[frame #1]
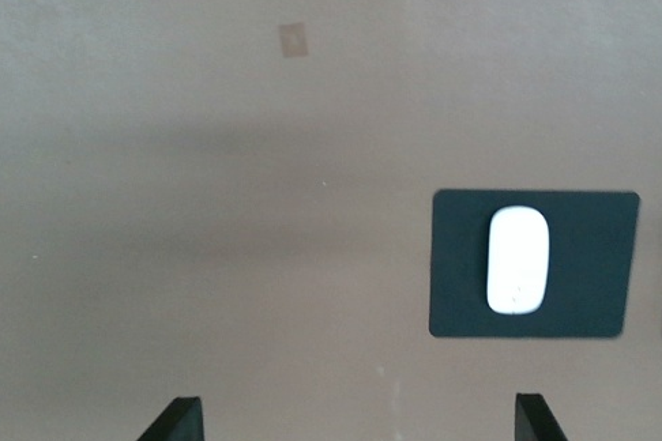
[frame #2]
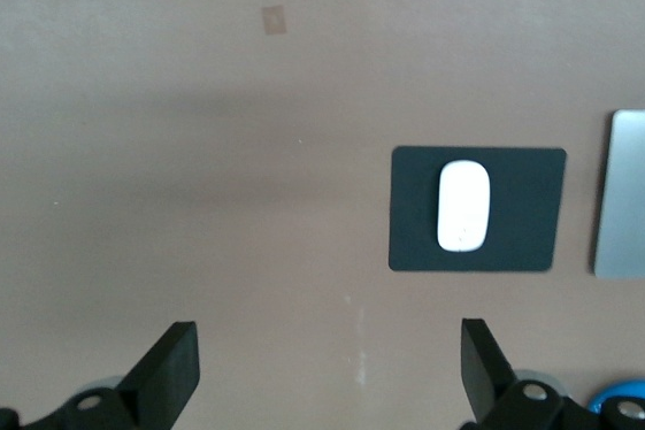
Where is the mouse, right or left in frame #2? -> right
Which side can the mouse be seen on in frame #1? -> right
